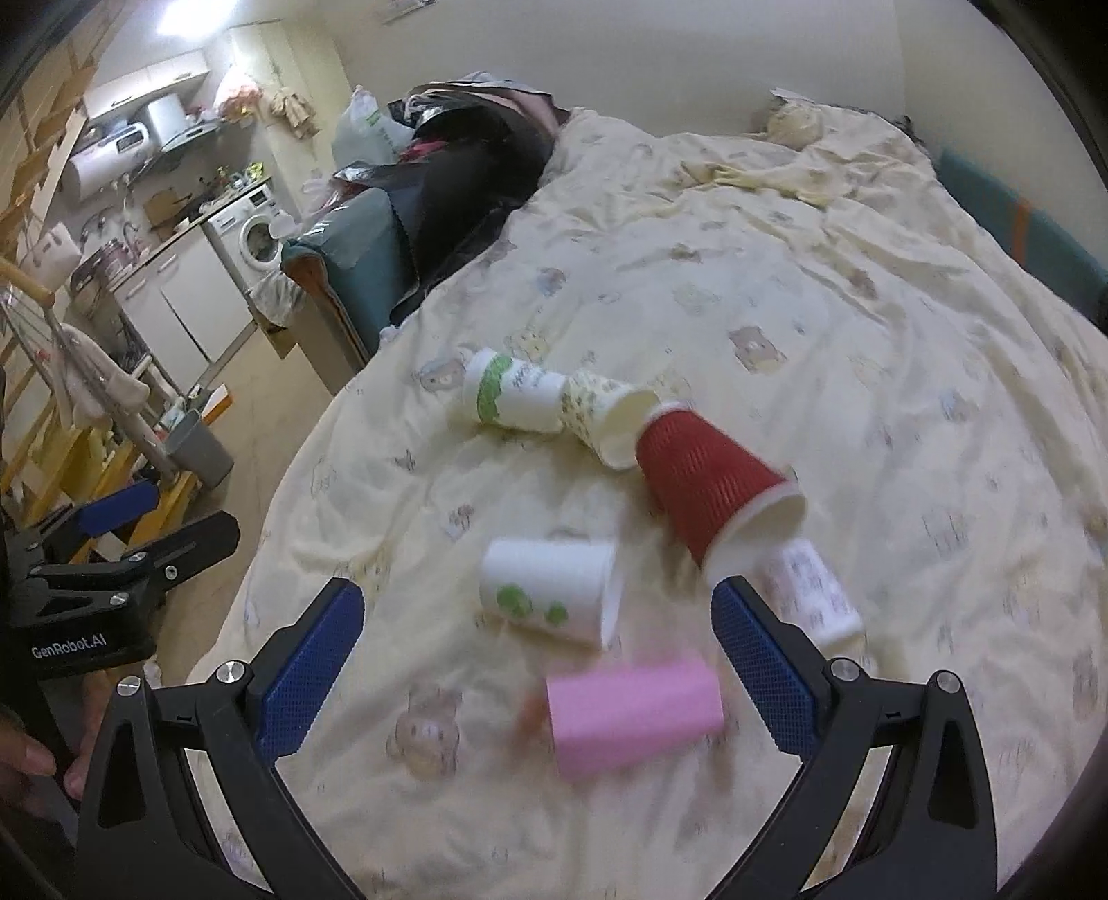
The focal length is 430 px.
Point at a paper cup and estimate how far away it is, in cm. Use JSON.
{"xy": [563, 588], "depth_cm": 23.5}
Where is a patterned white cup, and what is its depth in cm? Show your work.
Pixel: (606, 414)
Edges: (591, 447), (616, 381)
Size in the image = sqrt((616 - 591)^2 + (447 - 381)^2) = 71 px
Actual size ≈ 5.5 cm
Depth = focal length * actual size / size in the image = 430 * 5.5 / 71 = 33.3 cm
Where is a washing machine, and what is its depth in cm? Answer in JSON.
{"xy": [240, 235], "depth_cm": 187.5}
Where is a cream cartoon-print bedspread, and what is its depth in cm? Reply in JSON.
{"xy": [817, 295], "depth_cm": 43.6}
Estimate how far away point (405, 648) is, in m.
0.28
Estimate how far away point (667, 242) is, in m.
0.56
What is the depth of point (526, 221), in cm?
64.0
